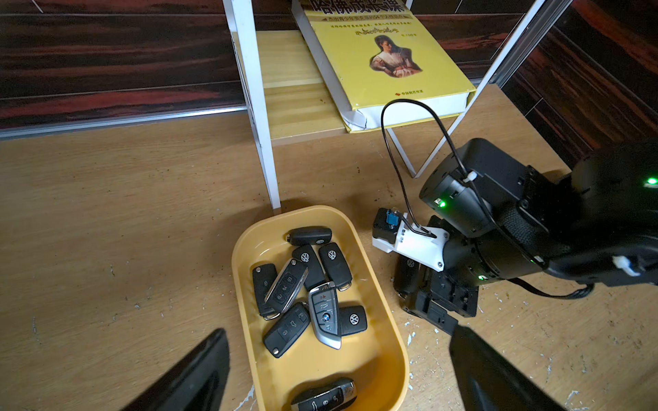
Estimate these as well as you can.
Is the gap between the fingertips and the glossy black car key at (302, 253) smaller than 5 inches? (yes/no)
No
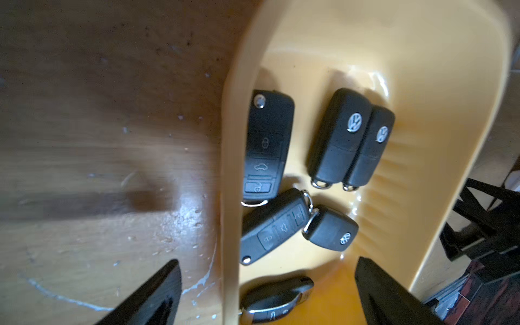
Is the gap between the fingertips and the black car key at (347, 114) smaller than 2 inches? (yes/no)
No
